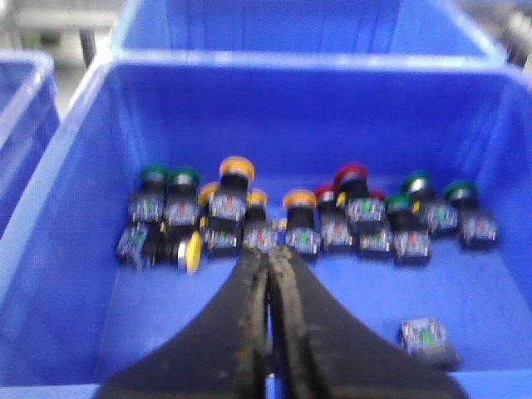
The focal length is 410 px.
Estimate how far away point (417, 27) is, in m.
0.623
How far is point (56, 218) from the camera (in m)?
0.272
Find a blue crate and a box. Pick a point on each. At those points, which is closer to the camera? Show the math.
Blue crate: pixel (28, 111), depth ~ 33.5 cm
Box: pixel (431, 28), depth ~ 58.3 cm
Comparison: 33.5 < 58.3
Answer: blue crate
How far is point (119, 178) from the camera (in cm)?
40.6
